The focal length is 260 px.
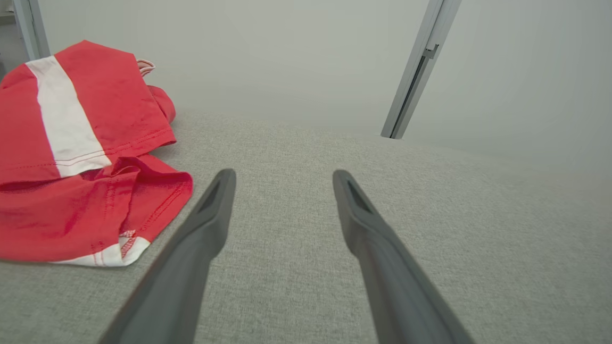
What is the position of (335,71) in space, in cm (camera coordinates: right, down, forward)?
(7.6, -26.1, 67.0)

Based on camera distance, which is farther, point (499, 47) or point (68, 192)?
point (499, 47)

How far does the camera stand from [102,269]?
17.6cm

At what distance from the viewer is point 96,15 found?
61.0cm

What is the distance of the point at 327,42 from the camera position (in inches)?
24.91

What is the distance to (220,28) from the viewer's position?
24.53 inches

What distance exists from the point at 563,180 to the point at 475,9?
0.420 metres

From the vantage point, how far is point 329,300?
18.9 centimetres

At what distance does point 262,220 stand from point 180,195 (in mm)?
80

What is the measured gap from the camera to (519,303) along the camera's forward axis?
0.212 metres

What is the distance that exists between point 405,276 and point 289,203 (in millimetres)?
198

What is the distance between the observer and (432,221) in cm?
27.0

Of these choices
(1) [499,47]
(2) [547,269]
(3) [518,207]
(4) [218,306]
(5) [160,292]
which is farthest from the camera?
(1) [499,47]

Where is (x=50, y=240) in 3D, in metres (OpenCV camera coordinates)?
(-0.188, 0.051, 0.180)

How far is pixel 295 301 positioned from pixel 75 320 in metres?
0.136

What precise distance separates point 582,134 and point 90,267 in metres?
1.100

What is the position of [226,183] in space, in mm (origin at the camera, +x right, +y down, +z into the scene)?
(-28, 4, 93)

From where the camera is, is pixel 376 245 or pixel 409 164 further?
pixel 409 164

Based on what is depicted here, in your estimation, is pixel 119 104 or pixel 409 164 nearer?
pixel 119 104

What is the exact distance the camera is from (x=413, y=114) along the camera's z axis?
0.733 meters

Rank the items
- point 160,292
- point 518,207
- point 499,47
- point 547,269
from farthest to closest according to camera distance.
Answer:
1. point 499,47
2. point 518,207
3. point 547,269
4. point 160,292

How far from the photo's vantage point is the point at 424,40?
2.051 feet

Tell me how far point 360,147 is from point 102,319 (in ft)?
1.104
